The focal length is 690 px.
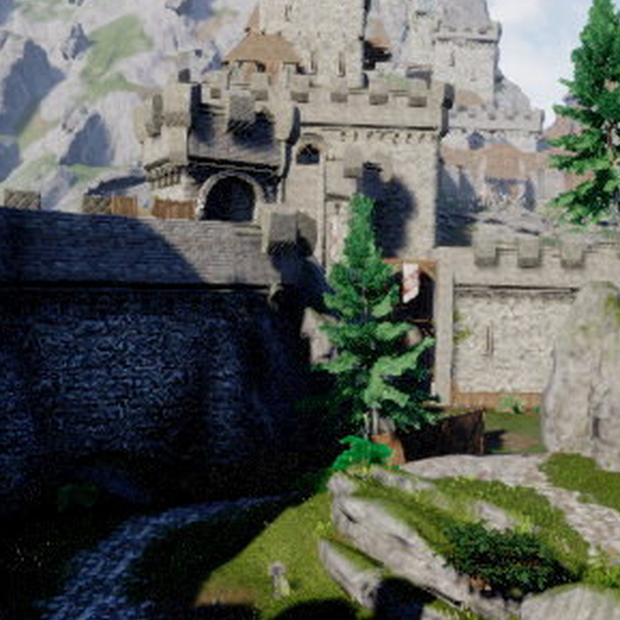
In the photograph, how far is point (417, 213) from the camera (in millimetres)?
52186

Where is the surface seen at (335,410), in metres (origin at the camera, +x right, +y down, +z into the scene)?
(1.17, 4.00, 28.16)

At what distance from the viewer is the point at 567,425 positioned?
2450 centimetres

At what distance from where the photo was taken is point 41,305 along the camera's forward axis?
2638 cm

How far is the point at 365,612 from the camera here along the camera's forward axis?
55.7 feet

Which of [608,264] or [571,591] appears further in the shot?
[608,264]

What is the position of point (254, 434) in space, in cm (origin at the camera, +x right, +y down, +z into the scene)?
(-217, 508, 2929)

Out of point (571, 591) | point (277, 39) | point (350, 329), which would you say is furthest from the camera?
point (277, 39)

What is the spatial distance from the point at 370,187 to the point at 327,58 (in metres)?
21.2

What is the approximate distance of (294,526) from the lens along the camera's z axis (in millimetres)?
21105

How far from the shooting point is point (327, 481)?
22.7 meters

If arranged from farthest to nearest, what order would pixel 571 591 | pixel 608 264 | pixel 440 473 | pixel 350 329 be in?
pixel 608 264, pixel 350 329, pixel 440 473, pixel 571 591

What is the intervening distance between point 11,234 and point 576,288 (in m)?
35.4

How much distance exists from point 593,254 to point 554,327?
5.67 metres

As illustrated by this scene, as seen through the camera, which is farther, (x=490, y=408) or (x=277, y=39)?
(x=277, y=39)

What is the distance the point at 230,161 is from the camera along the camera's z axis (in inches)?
1314

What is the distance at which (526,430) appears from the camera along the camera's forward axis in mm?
39960

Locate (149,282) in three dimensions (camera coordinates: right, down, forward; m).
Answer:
(-6.19, -1.19, 27.64)

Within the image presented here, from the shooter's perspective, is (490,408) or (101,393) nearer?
(101,393)

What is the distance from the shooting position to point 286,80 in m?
61.6

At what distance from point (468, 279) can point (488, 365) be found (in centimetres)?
610

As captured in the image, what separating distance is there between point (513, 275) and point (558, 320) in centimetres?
457

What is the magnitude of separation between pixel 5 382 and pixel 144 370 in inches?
202
